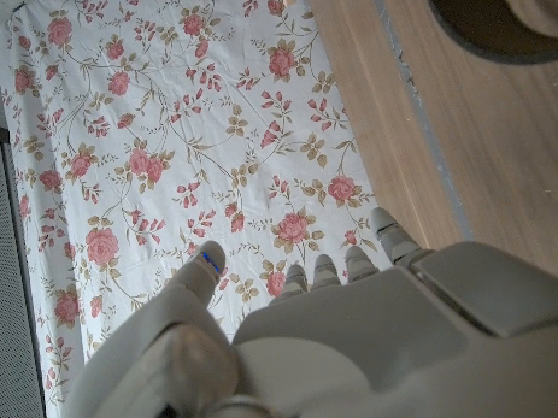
Q: Depth difference? the spot at (133, 158) vs. the spot at (530, 177). Measure in inches. Number only.
A: 17.1
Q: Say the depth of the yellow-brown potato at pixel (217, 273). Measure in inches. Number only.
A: not in this picture
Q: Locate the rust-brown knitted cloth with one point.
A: can't see any rust-brown knitted cloth
Q: How far into the scene is the floral cloth at pixel (178, 128), counting from the camera, in inches? Number only.
A: 23.7
